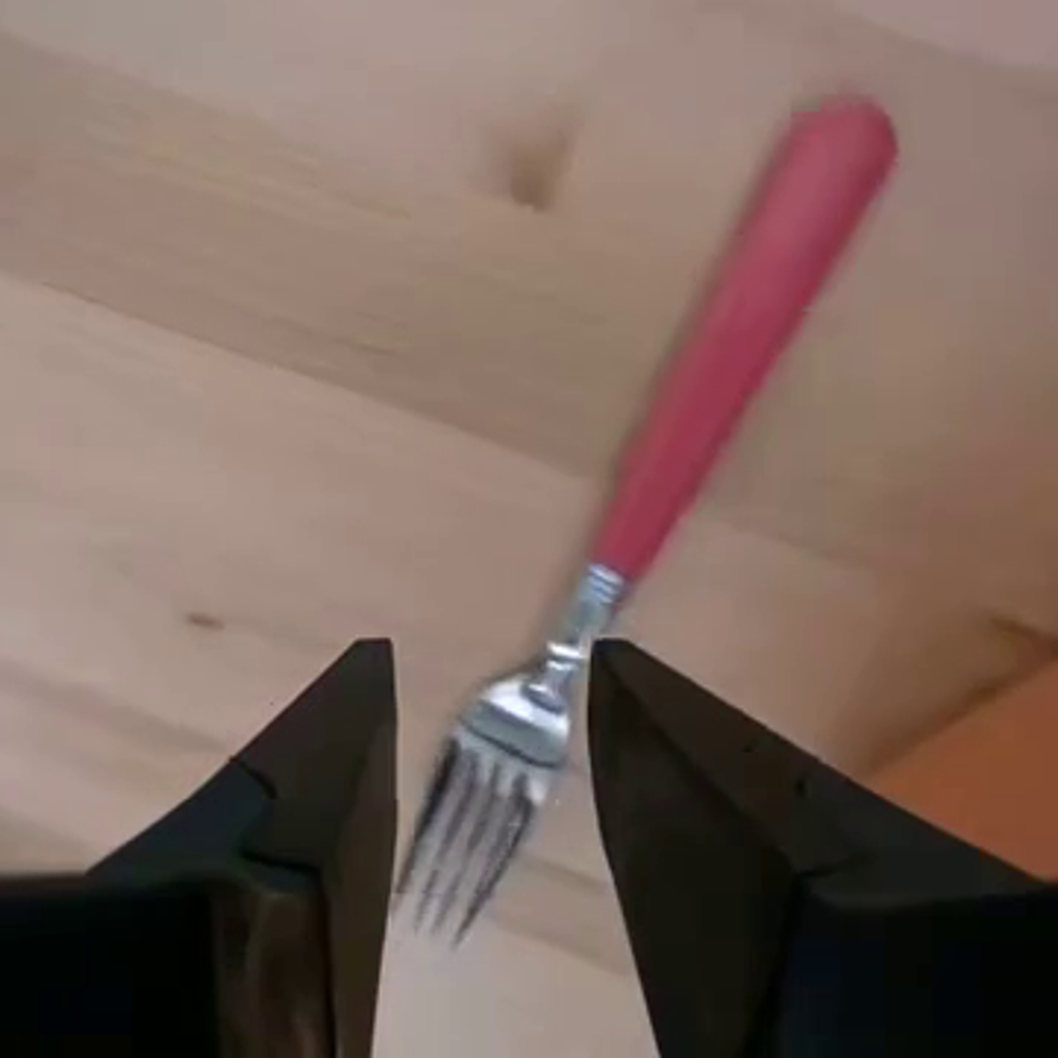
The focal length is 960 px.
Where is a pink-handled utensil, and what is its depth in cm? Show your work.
Pixel: (509, 739)
Edges: (415, 918), (863, 98)
Size in the image = √((863 − 415)² + (918 − 98)²) = 934 px
True size ≈ 21.6 cm
Depth = focal length × true size / size in the image = 960 × 21.6 / 934 = 22.2 cm
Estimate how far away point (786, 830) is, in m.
0.06
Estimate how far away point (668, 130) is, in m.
0.18
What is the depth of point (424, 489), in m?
0.21
